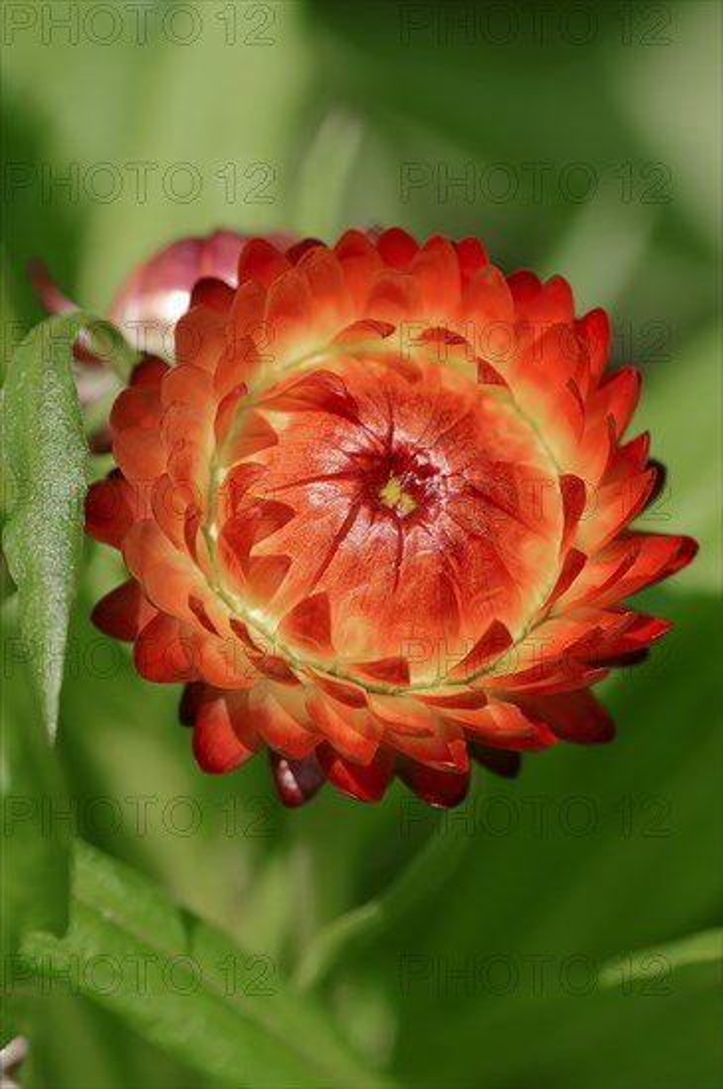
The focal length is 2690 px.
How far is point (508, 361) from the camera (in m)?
0.205
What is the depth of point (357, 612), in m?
0.195
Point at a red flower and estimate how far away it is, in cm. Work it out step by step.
Pixel: (379, 515)
Endpoints: (254, 242), (504, 771)
Span in pixels = √((504 − 254)² + (771 − 242)²) = 585 px
True span ≈ 4.3 cm
Distance from the camera = focal length × true span ÷ span in pixels = 2690 × 4.3 ÷ 585 = 19.8 cm
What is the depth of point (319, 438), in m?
0.198
